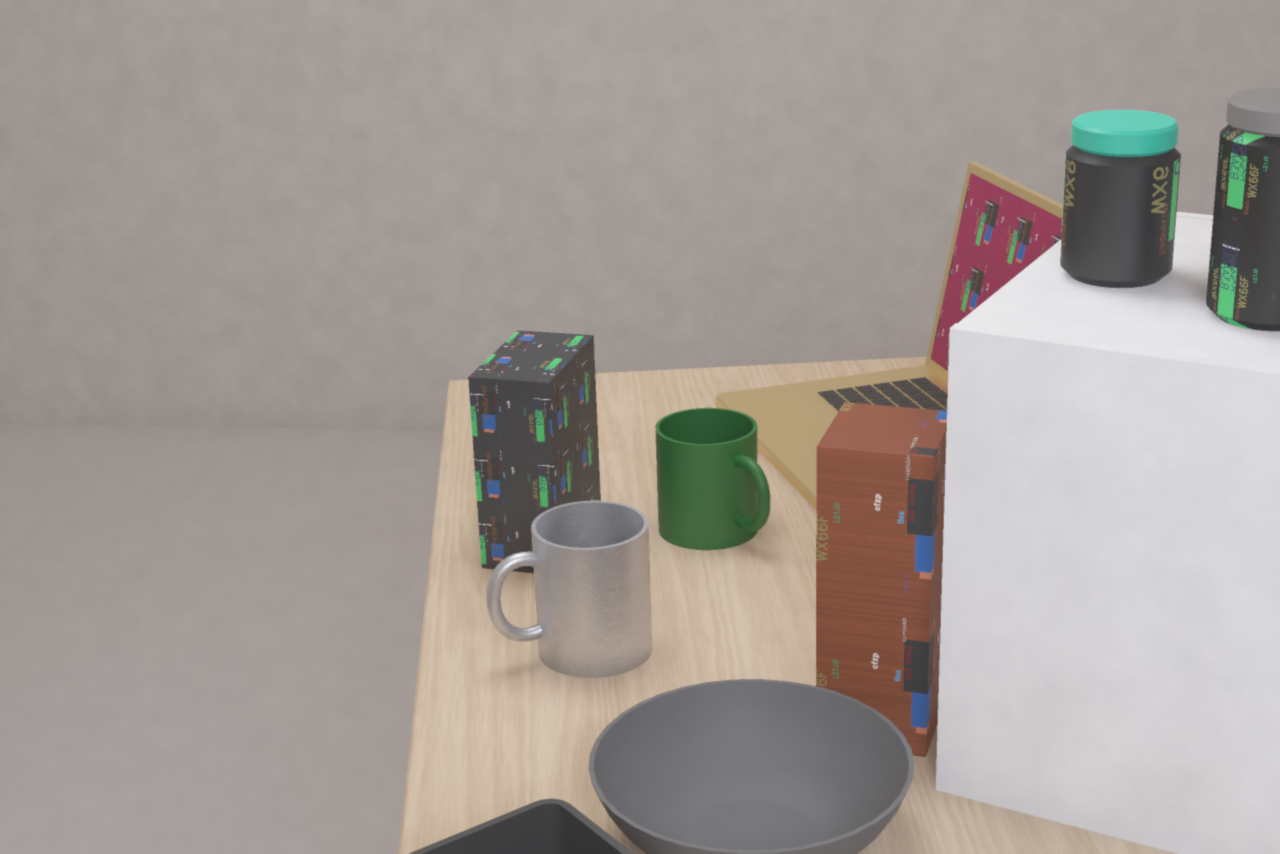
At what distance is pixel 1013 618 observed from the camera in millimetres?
1093

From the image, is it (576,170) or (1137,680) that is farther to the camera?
(576,170)

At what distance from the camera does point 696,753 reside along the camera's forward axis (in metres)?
1.167

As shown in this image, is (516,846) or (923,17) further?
(923,17)

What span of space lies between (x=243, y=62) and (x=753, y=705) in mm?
2820

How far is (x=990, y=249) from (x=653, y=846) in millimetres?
860

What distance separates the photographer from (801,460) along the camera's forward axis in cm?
162.5

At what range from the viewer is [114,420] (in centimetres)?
404.1

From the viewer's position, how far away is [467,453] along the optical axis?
169.6 cm

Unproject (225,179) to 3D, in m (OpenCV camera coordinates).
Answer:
(-0.842, -0.503, 3.807)

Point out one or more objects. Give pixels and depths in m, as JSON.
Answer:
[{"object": "box", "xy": [532, 436], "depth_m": 1.417}, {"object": "bowl", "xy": [751, 770], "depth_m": 1.166}]

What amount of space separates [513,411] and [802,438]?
1.159 feet

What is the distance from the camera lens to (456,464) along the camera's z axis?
5.488 ft

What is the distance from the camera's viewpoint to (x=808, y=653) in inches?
52.31

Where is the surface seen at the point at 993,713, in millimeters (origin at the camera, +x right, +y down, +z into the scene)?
(212, 172, 1121)

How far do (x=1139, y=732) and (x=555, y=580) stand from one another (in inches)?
16.14

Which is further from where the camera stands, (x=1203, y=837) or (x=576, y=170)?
(x=576, y=170)

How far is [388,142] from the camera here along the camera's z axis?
147.11 inches
